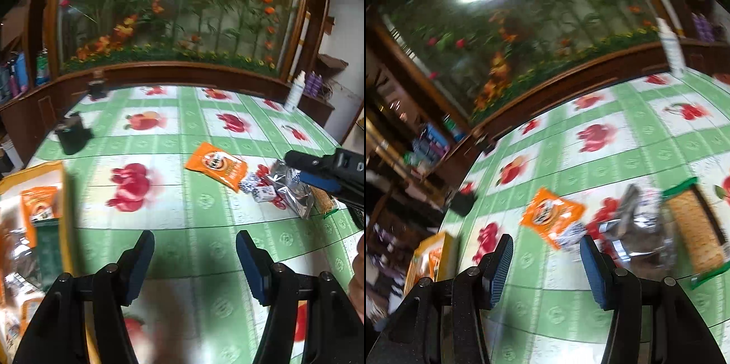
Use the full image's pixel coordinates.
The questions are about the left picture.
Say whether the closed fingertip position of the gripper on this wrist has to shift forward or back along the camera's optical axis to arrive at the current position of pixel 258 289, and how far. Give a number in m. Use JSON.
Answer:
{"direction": "back", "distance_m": 0.063}

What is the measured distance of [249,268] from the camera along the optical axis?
3.30 inches

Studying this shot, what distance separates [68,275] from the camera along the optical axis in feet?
0.214

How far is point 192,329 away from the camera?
12.3cm

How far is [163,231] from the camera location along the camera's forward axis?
198mm

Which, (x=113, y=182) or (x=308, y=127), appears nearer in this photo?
(x=113, y=182)

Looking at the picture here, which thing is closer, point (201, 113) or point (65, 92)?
point (201, 113)

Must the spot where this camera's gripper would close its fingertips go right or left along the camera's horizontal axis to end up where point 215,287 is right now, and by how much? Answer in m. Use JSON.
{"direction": "right", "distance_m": 0.024}

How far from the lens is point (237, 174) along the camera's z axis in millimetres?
252

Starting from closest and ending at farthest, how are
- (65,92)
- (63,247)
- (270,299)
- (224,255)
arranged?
(270,299), (63,247), (224,255), (65,92)

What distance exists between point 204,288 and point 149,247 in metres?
0.096

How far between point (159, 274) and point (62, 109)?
4.826 ft

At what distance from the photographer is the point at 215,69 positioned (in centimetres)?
101.2

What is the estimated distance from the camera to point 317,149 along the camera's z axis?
0.368 meters

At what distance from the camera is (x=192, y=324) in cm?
12.7

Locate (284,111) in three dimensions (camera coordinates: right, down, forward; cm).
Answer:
(37.2, -26.4, 51.2)

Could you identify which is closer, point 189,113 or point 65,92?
point 189,113

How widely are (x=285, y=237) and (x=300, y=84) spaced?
55.7 centimetres

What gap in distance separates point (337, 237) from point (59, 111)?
1.673m

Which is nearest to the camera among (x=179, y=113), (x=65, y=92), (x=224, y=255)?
(x=224, y=255)

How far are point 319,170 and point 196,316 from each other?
18.2 centimetres

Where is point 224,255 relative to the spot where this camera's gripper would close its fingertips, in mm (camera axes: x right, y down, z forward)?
(38, 45, 51)

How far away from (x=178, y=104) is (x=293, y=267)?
442mm

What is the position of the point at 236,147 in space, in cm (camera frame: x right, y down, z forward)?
(10.4, -6.7, 31.6)

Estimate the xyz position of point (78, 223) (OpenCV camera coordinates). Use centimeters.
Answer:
(-13.8, 5.2, 19.2)

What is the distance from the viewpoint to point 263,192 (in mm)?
225

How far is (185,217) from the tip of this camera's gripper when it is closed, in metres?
0.083
